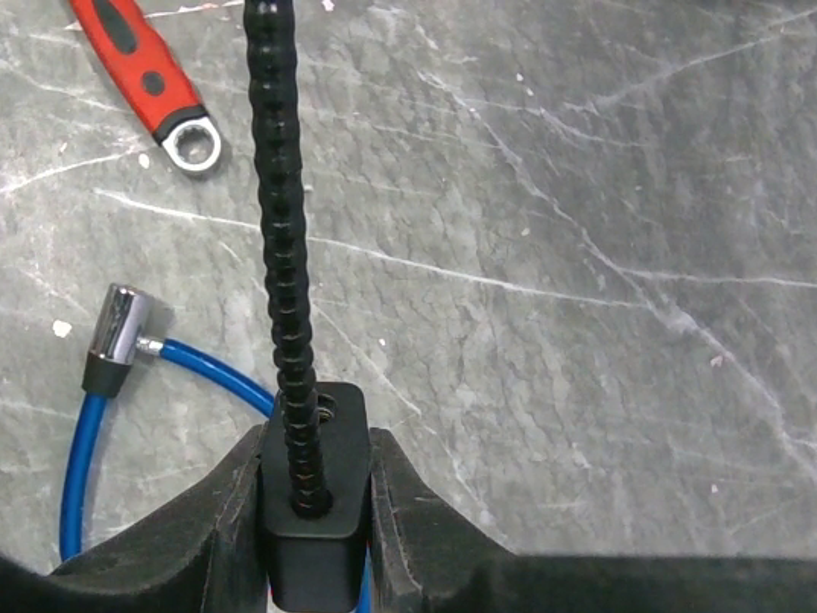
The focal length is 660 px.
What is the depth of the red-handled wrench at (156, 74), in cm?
36.8
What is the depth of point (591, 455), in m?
0.390
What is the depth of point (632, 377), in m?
0.393
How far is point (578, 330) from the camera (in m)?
0.392
